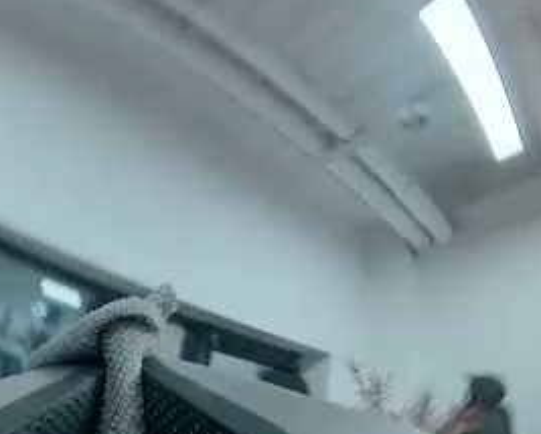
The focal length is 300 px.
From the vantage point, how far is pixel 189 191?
216.7 cm

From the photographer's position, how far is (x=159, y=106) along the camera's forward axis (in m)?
2.173

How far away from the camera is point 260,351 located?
2.614 meters

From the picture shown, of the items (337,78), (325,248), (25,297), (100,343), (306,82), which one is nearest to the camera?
(100,343)

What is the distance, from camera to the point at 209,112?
257.5 centimetres

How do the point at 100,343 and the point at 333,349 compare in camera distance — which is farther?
the point at 333,349

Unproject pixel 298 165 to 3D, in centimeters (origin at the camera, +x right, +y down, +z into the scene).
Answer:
(30.0, -52.3, 330.8)

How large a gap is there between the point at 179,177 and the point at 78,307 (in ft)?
3.763

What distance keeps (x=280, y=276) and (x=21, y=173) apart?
211.1 cm

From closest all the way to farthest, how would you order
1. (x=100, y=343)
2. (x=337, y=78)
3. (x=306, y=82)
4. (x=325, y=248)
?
(x=100, y=343) < (x=306, y=82) < (x=337, y=78) < (x=325, y=248)

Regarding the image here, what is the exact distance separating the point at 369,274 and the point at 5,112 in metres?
3.817

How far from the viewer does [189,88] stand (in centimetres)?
246.8

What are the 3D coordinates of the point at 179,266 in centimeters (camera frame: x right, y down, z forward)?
(-57.0, 32.9, 193.3)

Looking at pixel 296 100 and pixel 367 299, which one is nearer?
pixel 296 100

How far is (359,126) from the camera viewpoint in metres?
2.273

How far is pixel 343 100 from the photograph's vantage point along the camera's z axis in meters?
2.851

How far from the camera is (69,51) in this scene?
1683 millimetres

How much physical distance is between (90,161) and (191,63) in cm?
89.6

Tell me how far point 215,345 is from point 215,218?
0.989 meters

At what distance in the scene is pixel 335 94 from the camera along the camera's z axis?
2.794m

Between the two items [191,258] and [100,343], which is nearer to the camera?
[100,343]

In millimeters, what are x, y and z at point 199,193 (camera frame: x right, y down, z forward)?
(-505, -171, 2232)

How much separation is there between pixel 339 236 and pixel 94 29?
3111mm
